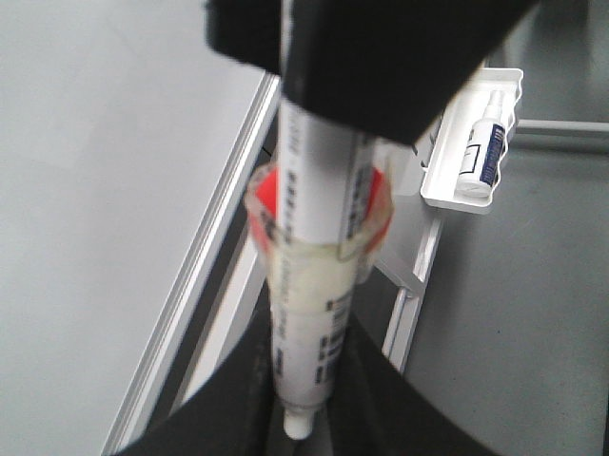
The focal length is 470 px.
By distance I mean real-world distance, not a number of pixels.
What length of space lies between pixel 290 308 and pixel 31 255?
15.7 cm

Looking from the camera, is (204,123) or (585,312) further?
(585,312)

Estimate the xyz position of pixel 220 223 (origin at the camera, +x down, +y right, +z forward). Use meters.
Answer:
(0.009, -0.050, 0.274)

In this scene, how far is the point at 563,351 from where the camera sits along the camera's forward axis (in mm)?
835

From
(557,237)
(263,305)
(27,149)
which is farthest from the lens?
(557,237)

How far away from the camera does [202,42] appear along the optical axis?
0.250 m

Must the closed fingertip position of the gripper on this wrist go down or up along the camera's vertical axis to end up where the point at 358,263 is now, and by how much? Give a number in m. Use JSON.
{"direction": "up", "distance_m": 0.024}

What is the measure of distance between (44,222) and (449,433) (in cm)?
18.3

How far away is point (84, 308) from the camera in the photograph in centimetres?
21.6

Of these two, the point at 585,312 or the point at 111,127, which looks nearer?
the point at 111,127

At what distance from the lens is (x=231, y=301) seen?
29.1 cm

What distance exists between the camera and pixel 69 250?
0.675 ft

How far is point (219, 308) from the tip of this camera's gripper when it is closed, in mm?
186

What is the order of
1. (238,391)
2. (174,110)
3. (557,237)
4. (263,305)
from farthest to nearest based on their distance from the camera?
(557,237) > (263,305) > (174,110) > (238,391)

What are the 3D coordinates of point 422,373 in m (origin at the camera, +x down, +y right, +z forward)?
(0.319, 0.226, 0.912)

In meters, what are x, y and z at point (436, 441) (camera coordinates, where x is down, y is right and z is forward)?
(0.032, 0.018, 0.065)

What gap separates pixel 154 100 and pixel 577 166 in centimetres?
95.9

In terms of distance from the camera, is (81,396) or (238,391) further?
(81,396)

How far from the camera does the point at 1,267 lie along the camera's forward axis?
7.24 inches

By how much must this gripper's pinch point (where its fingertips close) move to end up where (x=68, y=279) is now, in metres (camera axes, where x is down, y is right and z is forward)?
(-0.002, -0.103, 0.091)

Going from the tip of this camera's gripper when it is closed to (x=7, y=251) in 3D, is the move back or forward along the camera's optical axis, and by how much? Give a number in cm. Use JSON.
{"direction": "forward", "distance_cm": 6.9}

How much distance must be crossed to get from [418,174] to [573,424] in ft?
1.778

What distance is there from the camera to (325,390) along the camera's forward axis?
98 mm

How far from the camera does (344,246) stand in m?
0.071

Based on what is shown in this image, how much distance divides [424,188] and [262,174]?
53.9 centimetres

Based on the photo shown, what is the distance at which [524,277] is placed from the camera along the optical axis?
2.972ft

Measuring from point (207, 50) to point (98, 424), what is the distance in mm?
199
